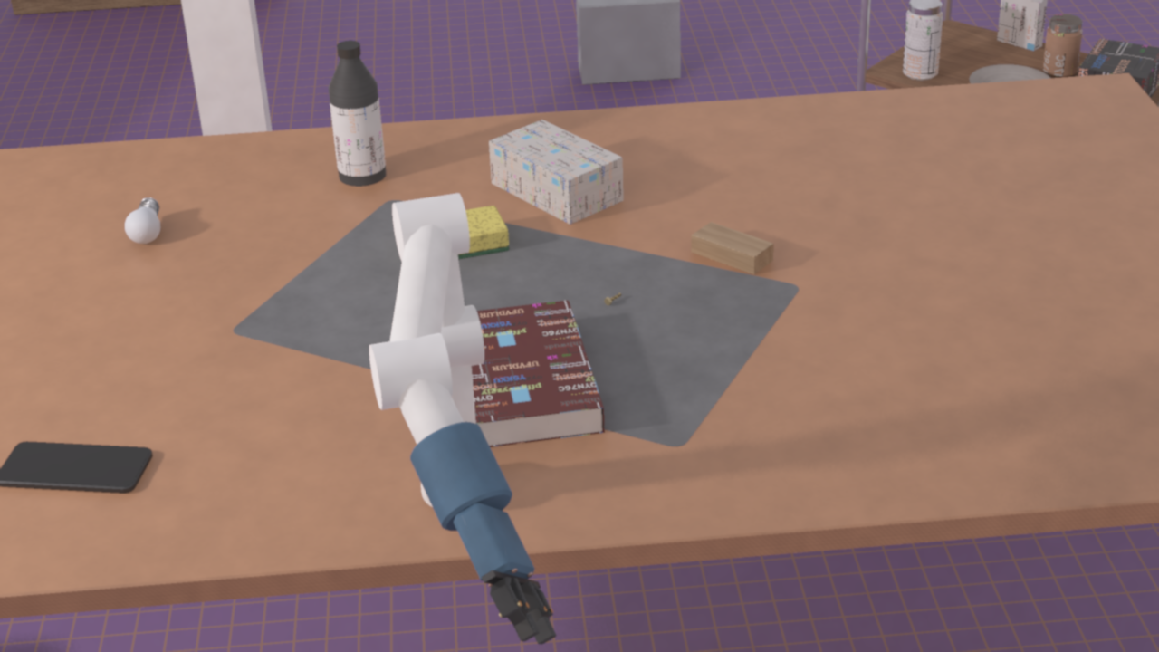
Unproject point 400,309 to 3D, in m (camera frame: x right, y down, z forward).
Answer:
(-0.156, -0.015, 1.539)

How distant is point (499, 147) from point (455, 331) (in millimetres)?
682

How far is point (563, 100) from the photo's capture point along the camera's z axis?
443.2 cm

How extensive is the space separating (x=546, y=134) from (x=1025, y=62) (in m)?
1.236

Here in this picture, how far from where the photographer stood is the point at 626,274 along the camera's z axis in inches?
83.04

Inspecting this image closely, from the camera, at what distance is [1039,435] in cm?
180.7

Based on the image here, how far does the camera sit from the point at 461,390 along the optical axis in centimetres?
167.1

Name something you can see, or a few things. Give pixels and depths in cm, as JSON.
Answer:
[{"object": "book", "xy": [534, 377], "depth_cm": 187.0}, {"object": "box", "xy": [556, 171], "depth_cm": 220.8}]

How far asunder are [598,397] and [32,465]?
58.5cm

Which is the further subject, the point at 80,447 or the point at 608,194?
the point at 608,194

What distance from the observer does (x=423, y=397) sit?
1.480m

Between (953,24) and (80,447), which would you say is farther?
(953,24)

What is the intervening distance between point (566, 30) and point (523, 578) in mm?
3518

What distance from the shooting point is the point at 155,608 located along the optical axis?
2838mm

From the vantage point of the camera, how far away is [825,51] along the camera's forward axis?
4643 mm

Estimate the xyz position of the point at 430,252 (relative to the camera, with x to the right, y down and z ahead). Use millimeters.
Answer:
(-134, -66, 1583)

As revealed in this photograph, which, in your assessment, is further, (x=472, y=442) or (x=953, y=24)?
(x=953, y=24)

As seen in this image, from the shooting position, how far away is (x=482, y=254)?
2159 millimetres
